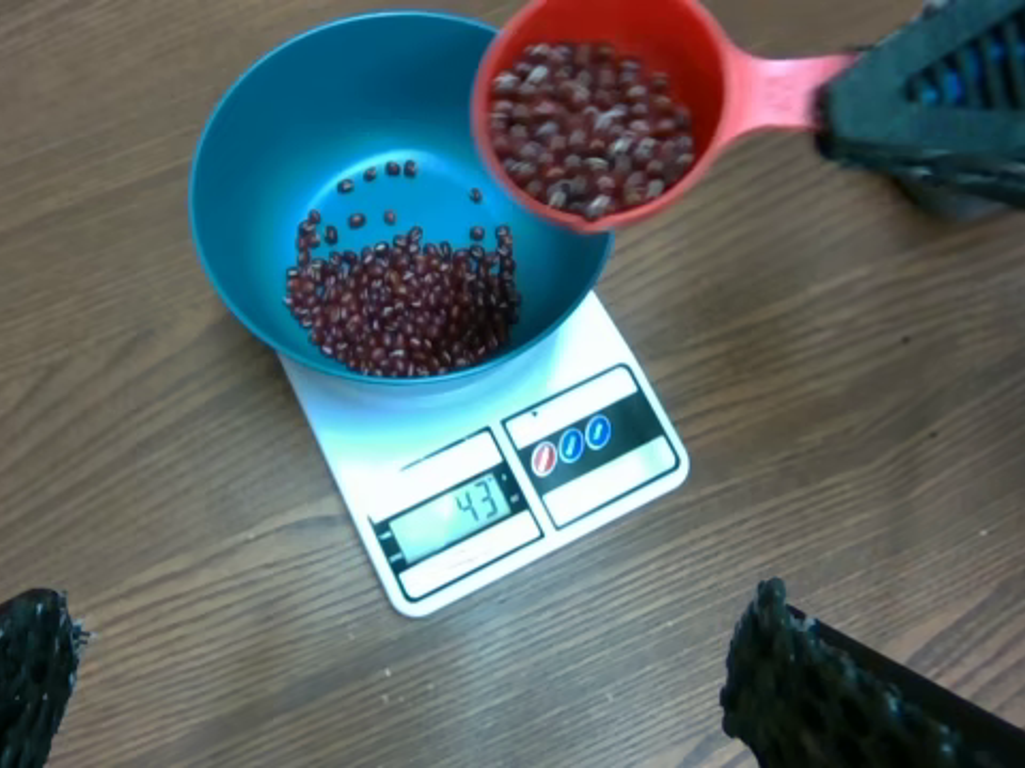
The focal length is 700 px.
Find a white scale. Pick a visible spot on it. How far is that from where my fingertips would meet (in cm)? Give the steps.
Where the fingertips would meet: at (405, 630), depth: about 9.5 cm
White scale: at (487, 466), depth: about 31.8 cm
Ahead = object depth - fingertip depth = 31.8 - 9.5 = 22.3 cm
Right of the fingertips: about 3.5 cm
Down from the fingertips: about 0.3 cm
Distance = sqrt(ahead^2 + right^2 + down^2) = sqrt(22.3^2 + 3.5^2 + 0.3^2) = 22.6 cm
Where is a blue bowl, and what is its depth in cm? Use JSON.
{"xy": [351, 103], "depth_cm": 32.6}
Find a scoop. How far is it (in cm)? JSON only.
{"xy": [744, 92], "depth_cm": 16.4}
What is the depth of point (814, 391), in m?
0.349
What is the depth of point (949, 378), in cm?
35.1
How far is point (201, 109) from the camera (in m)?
0.409
